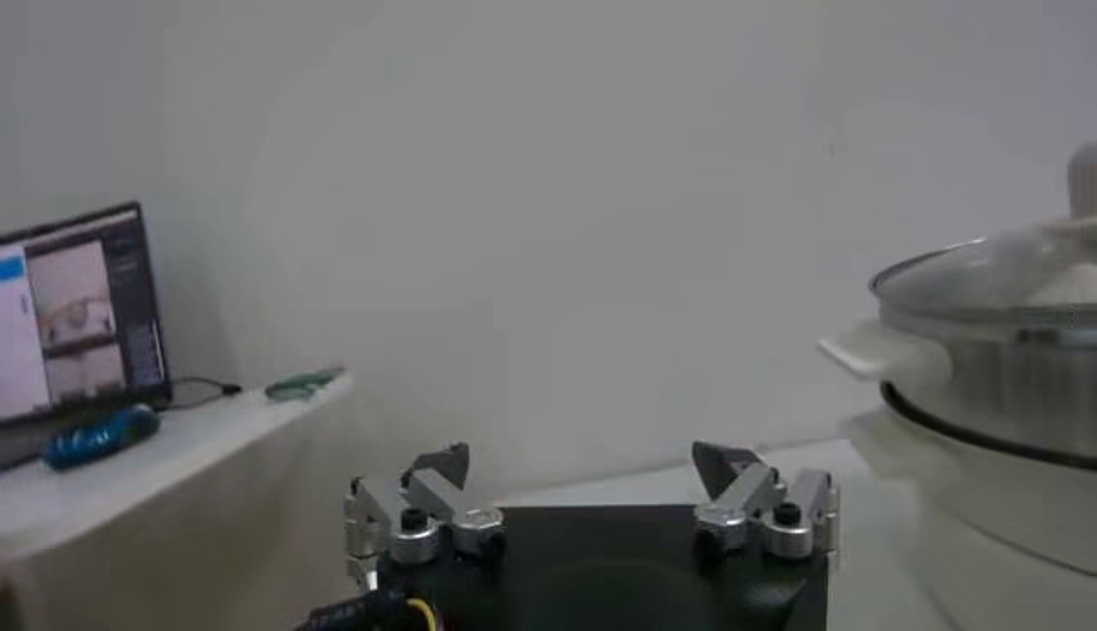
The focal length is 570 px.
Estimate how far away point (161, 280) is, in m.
0.76
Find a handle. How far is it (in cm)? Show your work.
Position in the image: (881, 354)
Opposite edges: (818, 343), (950, 362)
Apparent size = √((950 − 818)² + (362 − 343)²) = 133 px
True size ≈ 7.7 cm
Depth = focal length × true size ÷ apparent size = 570 × 7.7 ÷ 133 = 33.0 cm
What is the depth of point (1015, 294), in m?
0.27
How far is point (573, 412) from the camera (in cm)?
70.2
